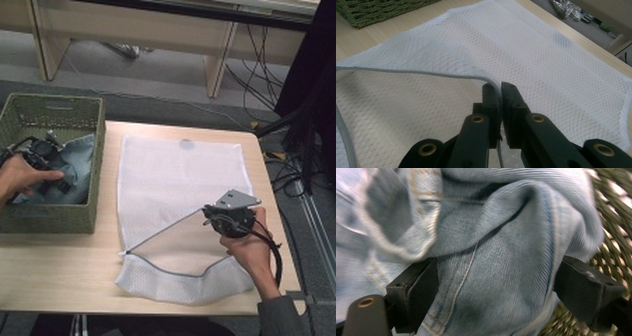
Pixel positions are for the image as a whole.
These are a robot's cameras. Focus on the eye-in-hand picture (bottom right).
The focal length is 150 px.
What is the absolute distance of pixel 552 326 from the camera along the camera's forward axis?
17.3cm

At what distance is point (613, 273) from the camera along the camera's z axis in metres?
0.175

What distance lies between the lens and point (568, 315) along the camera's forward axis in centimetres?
17.4

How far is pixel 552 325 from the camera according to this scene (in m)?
0.173

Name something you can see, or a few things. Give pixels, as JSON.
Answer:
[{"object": "jeans", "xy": [482, 255]}]
